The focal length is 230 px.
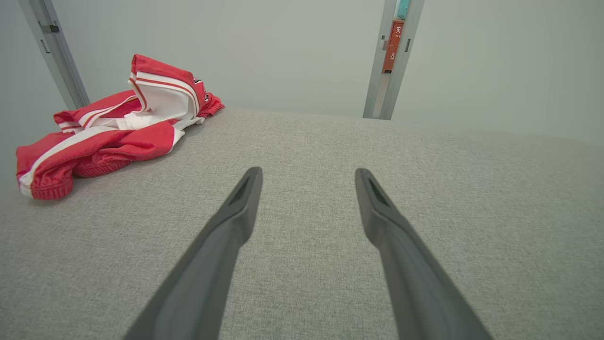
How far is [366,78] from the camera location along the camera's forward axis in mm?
720

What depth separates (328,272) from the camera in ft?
0.630

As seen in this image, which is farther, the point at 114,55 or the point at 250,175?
the point at 114,55

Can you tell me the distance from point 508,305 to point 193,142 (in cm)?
39.8

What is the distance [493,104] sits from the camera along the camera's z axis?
28.96 inches

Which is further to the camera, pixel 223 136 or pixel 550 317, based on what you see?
pixel 223 136

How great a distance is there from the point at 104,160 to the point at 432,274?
1.136ft

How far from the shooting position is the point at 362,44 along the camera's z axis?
668 millimetres

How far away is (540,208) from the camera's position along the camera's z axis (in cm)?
26.1

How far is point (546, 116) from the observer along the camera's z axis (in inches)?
29.52

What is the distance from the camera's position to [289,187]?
0.270 m

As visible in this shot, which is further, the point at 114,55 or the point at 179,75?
the point at 114,55

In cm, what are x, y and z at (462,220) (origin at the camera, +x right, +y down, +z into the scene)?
(16.9, 6.3, 24.0)

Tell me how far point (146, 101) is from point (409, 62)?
684 millimetres

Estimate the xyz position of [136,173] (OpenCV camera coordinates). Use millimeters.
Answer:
(-208, 16, 282)

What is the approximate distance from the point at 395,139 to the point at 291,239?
0.858 ft

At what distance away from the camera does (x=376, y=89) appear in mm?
742

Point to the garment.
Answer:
[118, 127]
